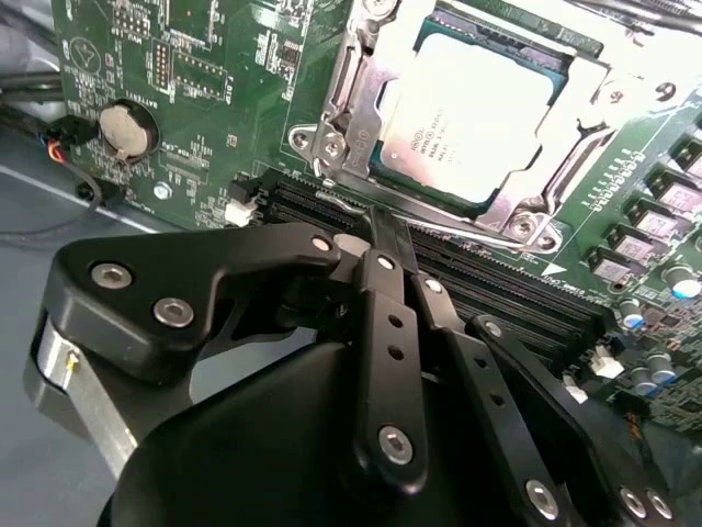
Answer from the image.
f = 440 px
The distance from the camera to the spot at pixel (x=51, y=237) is 17.2cm.
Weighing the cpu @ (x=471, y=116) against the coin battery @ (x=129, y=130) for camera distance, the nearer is the cpu.
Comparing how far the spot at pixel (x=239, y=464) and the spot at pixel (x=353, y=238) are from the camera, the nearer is the spot at pixel (x=239, y=464).
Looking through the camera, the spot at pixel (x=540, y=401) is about 10.2cm away.
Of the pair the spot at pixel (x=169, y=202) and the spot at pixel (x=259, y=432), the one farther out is the spot at pixel (x=169, y=202).
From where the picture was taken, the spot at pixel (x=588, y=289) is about 16.2cm away.
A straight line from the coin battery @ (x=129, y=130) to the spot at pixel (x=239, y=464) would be 14.7cm long.
